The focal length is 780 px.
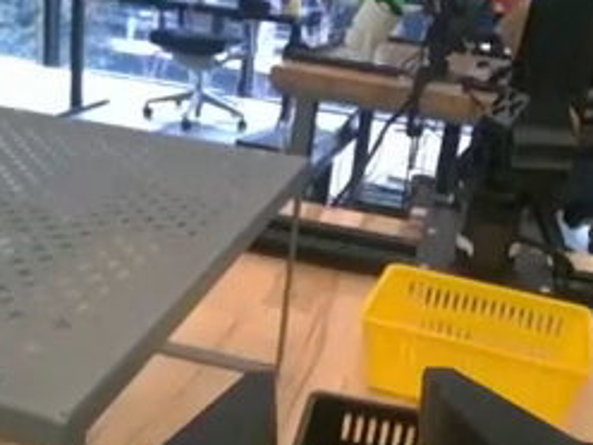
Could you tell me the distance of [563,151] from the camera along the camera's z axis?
2.134 feet

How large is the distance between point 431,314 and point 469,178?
0.496 ft

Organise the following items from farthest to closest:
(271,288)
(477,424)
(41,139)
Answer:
1. (271,288)
2. (41,139)
3. (477,424)

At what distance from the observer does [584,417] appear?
532 millimetres

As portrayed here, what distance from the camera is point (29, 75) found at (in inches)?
181.90

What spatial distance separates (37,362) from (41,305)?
0.127ft

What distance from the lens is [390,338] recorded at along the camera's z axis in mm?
507

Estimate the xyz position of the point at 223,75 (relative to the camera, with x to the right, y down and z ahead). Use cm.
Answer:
(-41.4, -82.3, 442.5)

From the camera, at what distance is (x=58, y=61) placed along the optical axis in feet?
15.376

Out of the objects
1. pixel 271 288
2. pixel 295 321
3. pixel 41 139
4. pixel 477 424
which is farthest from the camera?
pixel 271 288

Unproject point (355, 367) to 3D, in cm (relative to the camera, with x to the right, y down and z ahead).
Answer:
(4.2, 10.6, 56.2)

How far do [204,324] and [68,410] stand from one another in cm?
40.2

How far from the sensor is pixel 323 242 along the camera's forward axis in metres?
0.766

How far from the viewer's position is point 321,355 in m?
0.572

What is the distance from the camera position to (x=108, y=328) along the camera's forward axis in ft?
0.808

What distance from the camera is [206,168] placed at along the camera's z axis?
44.4 cm

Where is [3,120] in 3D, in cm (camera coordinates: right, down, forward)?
(-18.6, -6.4, 49.3)

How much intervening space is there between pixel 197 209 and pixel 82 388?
174 millimetres

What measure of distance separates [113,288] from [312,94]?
181.4 centimetres

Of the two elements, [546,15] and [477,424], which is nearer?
[477,424]

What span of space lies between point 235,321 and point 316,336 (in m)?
0.065

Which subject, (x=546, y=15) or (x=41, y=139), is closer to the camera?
(x=41, y=139)

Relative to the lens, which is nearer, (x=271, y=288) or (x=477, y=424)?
(x=477, y=424)
